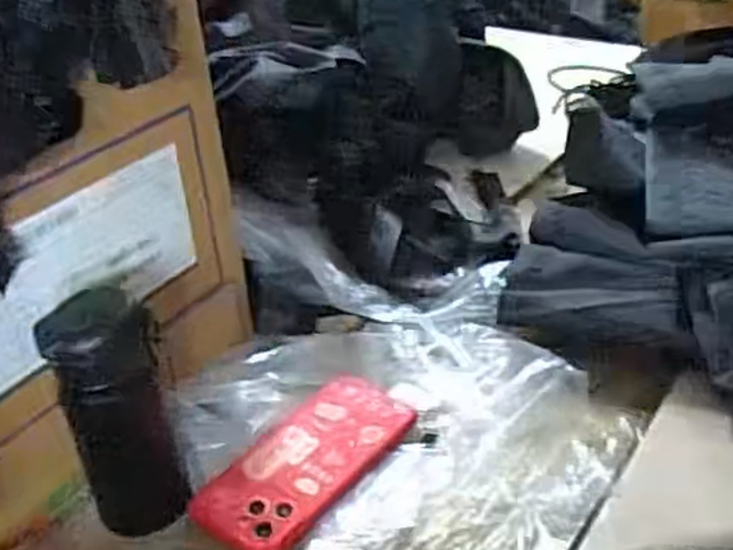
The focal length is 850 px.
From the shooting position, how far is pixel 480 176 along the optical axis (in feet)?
3.04

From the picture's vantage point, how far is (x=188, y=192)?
0.61 meters

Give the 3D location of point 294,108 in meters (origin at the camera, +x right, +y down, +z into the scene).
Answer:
(-0.064, -0.149, 0.749)

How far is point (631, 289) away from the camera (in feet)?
2.18

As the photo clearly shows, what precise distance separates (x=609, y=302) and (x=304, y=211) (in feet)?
0.93

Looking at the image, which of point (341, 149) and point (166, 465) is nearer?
point (166, 465)

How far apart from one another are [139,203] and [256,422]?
17.7 centimetres

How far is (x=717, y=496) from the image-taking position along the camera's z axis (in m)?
0.52

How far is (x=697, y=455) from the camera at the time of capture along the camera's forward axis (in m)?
0.56

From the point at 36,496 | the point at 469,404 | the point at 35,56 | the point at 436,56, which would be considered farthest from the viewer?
the point at 436,56

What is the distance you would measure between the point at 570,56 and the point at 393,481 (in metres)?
0.80

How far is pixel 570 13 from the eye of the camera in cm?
229.7

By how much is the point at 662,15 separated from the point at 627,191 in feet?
5.10

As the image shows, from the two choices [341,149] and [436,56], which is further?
[436,56]

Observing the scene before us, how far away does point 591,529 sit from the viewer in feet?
1.73

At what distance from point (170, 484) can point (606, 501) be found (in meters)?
0.29

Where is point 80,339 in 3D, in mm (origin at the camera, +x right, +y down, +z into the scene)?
(-169, 38, 505)

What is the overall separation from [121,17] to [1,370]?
0.748ft

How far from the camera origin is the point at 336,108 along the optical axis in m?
0.78

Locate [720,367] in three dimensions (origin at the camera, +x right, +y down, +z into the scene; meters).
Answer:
(0.243, 0.063, 0.584)

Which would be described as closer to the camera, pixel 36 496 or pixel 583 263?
pixel 36 496

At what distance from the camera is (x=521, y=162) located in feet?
3.01

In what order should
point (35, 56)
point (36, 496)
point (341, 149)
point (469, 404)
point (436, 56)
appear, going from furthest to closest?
point (436, 56) > point (341, 149) > point (469, 404) > point (36, 496) > point (35, 56)
